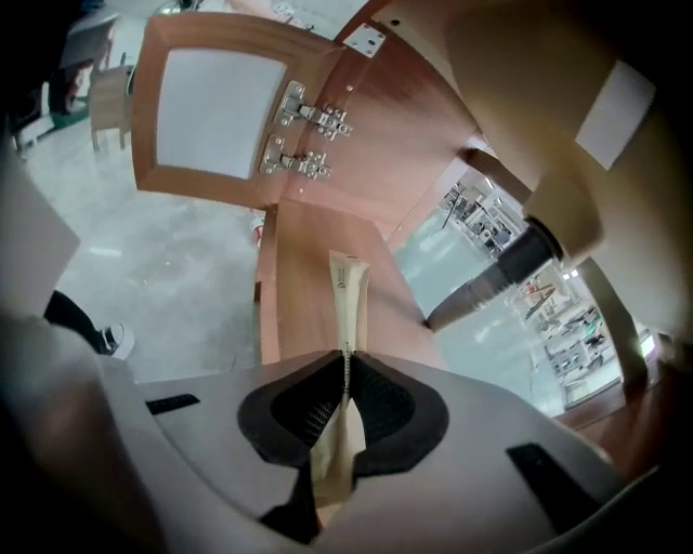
[request] What's the distance to the smooth wooden cabinet floor @ column 298, row 272 from the camera position? Roughly is fine.
[reply] 8 inches, roughly.
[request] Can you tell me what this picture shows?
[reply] A gripper with dark fingertips holds a long, thin cream-coloured packet inside a reddish-brown wooden cabinet with its door open, with a pale, shiny floor outside.
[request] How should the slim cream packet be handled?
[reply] Hold it gently but securely so it doesn't get crushed or slip.
[request] Okay, the point @ column 493, row 276 versus the point at column 272, row 185: which one's closer to the camera?
[reply] The point @ column 493, row 276 is nearer the lens.
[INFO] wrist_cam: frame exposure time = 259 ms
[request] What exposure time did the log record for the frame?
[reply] The log recorded an exposure time of 259 ms.
[request] Based on this photo, what's the distance between the point @ column 493, row 276 and the smooth wooden cabinet floor @ column 298, row 272? Roughly is fine.
[reply] I'd say 9 inches.
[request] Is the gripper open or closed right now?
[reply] Closed on a thin packet.
